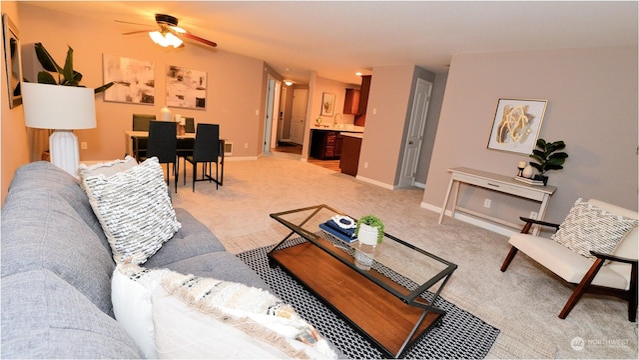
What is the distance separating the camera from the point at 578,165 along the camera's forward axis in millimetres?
3316

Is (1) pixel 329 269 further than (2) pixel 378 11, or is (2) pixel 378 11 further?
(2) pixel 378 11

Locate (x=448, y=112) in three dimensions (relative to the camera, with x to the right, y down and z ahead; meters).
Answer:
(1.92, -1.00, 4.29)

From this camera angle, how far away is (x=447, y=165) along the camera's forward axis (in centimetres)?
437

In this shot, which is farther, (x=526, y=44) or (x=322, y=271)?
(x=526, y=44)

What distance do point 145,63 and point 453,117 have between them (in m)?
5.13

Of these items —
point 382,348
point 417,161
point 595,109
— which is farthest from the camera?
point 417,161

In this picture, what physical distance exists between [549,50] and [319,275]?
374 cm

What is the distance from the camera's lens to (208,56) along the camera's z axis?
18.5ft

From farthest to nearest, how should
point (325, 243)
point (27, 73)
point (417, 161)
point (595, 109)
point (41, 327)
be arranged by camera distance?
point (417, 161)
point (27, 73)
point (595, 109)
point (325, 243)
point (41, 327)

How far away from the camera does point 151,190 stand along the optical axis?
1.51m

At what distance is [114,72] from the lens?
4.69 meters

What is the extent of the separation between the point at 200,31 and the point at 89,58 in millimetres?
1798

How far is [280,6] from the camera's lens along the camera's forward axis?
2861 mm

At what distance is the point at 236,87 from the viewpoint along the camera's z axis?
6148 mm

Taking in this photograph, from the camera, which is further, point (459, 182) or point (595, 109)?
point (459, 182)

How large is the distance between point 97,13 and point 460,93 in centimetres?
520

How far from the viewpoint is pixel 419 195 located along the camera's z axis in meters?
5.39

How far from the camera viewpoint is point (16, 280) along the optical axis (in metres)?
0.64

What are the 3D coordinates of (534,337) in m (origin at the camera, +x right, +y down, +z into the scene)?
(1.44, 1.05, 1.93)

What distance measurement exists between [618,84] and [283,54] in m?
4.70

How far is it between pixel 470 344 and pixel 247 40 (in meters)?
4.77

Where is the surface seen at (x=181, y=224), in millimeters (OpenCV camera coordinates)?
(-883, 284, 1843)
